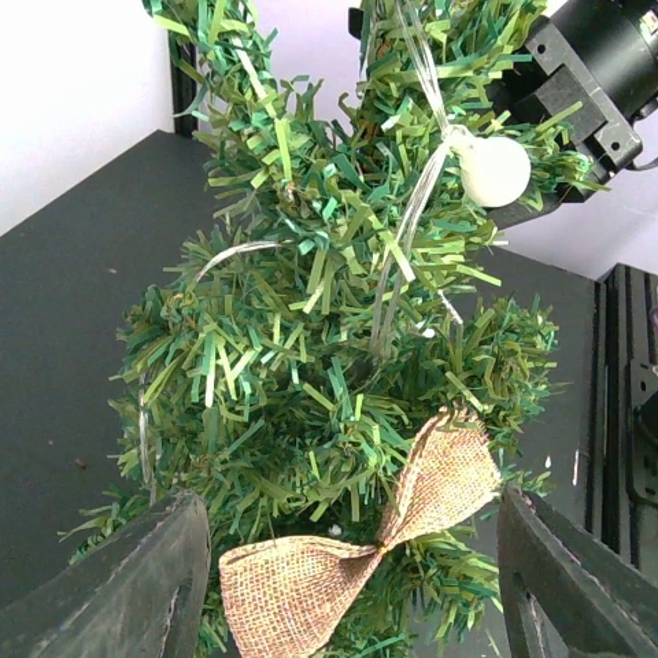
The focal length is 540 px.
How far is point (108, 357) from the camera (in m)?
0.55
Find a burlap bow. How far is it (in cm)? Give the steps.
Pixel: (436, 483)
Edges: (230, 630), (490, 456)
Span in the image = sqrt((490 - 230)^2 + (630 - 456)^2) = 313 px
Real span: about 10.3 cm
Depth = focal length * real span / span in the image = 540 * 10.3 / 313 = 17.8 cm
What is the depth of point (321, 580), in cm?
16.8
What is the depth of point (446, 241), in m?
0.14
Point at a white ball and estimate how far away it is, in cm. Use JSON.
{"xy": [492, 169], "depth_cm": 12.1}
